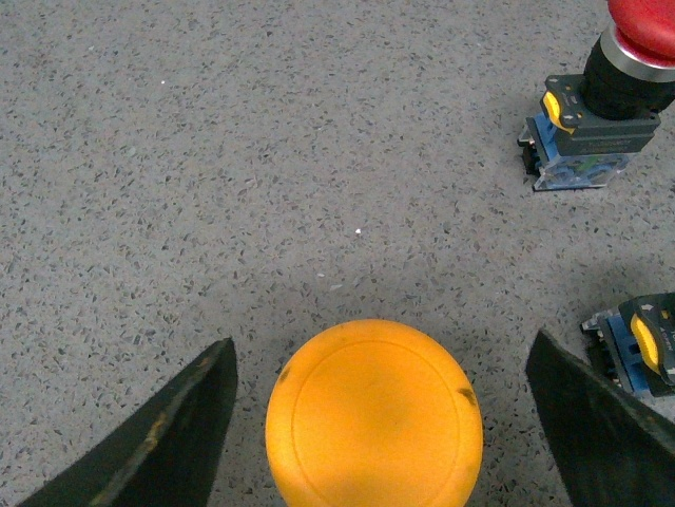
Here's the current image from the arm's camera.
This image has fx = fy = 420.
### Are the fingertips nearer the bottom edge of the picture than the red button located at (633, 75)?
Yes.

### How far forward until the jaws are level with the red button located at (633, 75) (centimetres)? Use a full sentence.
Projected onto the approach axis, the distance from the fingertips to the red button located at (633, 75) comes to 6.4cm.

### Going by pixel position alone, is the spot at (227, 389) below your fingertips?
Yes.

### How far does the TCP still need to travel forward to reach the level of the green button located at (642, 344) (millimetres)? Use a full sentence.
Looking down the gripper's axis, the fingertips are behind the green button located at (642, 344) by 11mm.

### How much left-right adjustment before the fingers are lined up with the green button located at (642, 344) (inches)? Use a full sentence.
With respect to the gripper tips, the lateral displacement of the green button located at (642, 344) is 3.0in right.

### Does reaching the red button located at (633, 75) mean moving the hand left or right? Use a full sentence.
To line up with the red button located at (633, 75), the gripper must shift right.

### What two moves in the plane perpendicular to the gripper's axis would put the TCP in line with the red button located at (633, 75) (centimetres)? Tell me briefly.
It's 8.3cm right and 5.1cm up.

